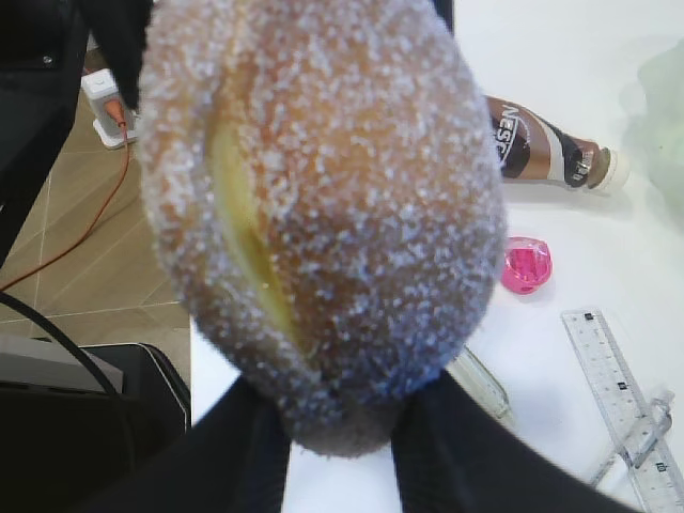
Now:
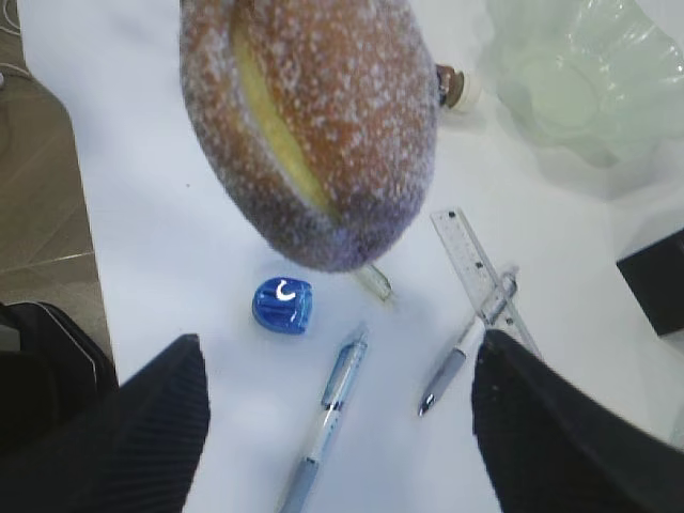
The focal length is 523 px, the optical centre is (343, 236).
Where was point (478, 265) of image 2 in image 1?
[620, 386]
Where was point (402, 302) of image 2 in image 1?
[521, 422]
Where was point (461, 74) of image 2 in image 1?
[606, 151]
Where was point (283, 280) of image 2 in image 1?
hidden
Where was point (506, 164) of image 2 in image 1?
[659, 259]
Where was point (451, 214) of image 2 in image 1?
[588, 316]
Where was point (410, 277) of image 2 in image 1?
[533, 390]
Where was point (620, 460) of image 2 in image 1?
on the gripper
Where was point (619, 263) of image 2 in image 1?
out of view
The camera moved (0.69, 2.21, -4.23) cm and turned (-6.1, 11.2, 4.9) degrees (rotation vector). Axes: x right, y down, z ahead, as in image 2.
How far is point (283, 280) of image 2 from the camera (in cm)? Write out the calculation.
In image 1: hidden, so can't triangulate
Depth ≈ 36.7 cm
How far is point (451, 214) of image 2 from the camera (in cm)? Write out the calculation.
In image 1: (588, 316)
Lens distortion: small
Without the rotation = (588, 316) rotated by (6.1, -11.2, -4.9) degrees = (474, 241)
Parallax in y = 241 − 214 = 27 px
Pixels from centre = 241 − 236 = 5 px
Depth = (focal length × move down − pixels from centre × move ahead) / parallax = (523 × 2.21 − 5 × (-4.23)) / 27 = (1155.83 − (-21.15)) / 27 = 1176.98 / 27 = 43.6 cm
